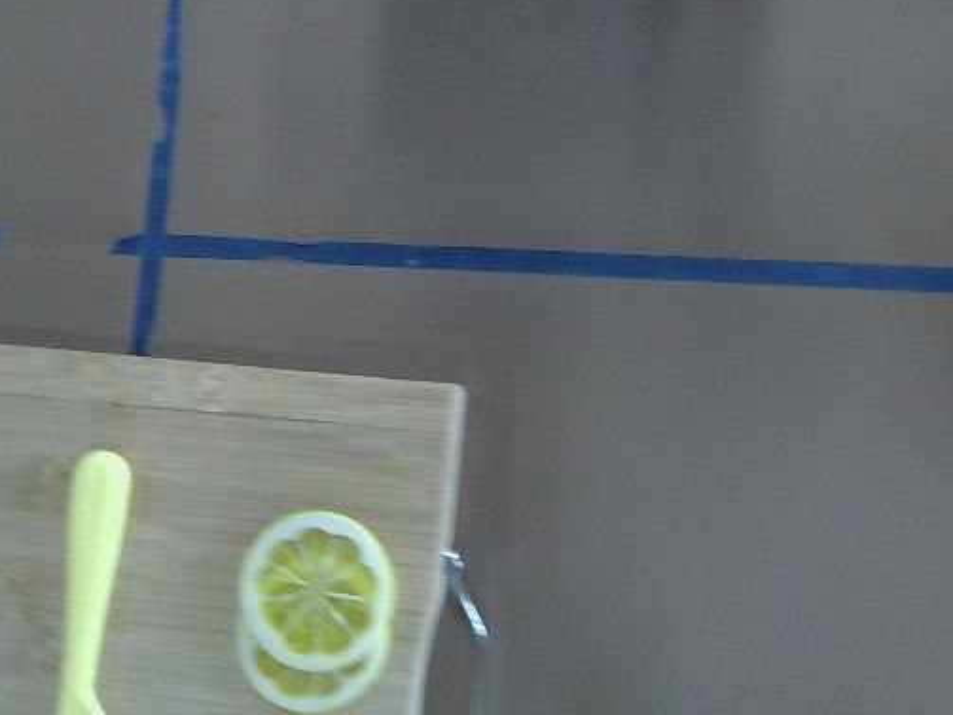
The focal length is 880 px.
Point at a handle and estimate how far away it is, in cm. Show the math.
Pixel: (101, 492)
Edges: (66, 580), (113, 585)
Apparent size = √((113 − 66)² + (585 − 580)²) = 47 px
Physical size ≈ 1.8 cm
Distance = focal length × physical size ÷ apparent size = 880 × 1.8 ÷ 47 = 33.7 cm
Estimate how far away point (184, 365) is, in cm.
34.4
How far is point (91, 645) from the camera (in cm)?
32.7
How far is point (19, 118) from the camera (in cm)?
38.7
